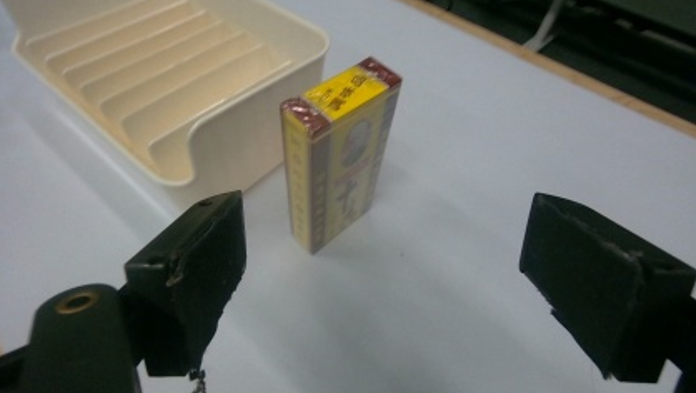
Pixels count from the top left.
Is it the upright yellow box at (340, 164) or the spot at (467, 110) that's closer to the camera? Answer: The upright yellow box at (340, 164)
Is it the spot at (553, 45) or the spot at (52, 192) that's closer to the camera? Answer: The spot at (52, 192)
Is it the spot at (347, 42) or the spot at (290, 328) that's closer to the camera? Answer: The spot at (290, 328)
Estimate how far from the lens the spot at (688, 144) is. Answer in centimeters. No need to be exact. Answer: 35 cm
